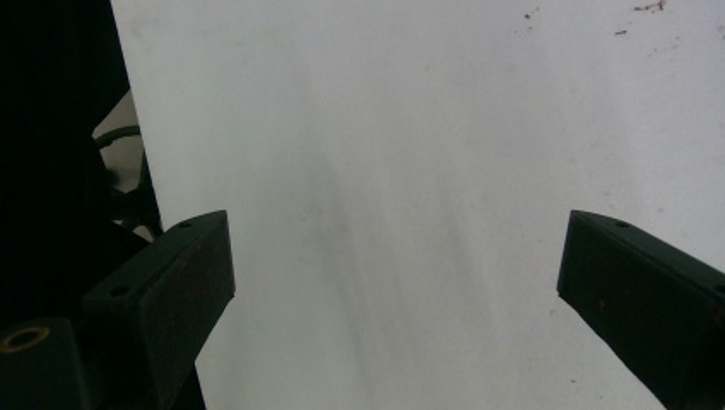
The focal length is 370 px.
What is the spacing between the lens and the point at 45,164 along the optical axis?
0.973 ft

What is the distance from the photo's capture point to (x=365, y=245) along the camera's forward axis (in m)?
0.170

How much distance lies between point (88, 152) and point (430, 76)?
1.176 feet

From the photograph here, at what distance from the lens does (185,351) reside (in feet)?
0.243

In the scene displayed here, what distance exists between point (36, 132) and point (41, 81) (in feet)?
0.132

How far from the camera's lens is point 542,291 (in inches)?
6.50

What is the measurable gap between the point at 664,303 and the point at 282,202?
14.1 centimetres

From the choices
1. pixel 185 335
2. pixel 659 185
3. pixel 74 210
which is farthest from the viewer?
pixel 74 210

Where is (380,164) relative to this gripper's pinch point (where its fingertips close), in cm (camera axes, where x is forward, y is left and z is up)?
(5.8, 0.0, 2.7)

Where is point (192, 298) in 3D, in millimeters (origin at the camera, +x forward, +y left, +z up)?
(77, 35, -19)

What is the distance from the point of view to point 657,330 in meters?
0.067

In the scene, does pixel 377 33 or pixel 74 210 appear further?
pixel 74 210

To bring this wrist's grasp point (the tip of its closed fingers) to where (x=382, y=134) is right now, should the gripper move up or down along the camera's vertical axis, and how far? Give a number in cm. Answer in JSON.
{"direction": "up", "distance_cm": 4.1}

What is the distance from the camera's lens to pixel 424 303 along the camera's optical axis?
0.551 ft

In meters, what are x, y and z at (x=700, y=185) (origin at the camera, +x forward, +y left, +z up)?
(0.161, -0.149, 0.009)

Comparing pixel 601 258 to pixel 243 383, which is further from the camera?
pixel 243 383

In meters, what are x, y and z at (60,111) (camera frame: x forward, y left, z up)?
(0.305, 0.249, 0.078)

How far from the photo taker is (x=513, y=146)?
16.6 cm

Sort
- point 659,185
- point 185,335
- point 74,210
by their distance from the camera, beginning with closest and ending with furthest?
point 185,335
point 659,185
point 74,210

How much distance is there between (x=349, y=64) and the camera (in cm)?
17.1

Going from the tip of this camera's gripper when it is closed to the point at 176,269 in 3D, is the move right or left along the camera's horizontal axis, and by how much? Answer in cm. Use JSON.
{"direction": "left", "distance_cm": 4.4}

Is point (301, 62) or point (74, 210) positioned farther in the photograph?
point (74, 210)

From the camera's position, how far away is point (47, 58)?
11.35 inches

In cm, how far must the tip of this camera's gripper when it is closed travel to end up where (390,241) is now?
5.8

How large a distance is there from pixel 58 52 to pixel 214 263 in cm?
32.2

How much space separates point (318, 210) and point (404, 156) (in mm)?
46

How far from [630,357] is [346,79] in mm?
145
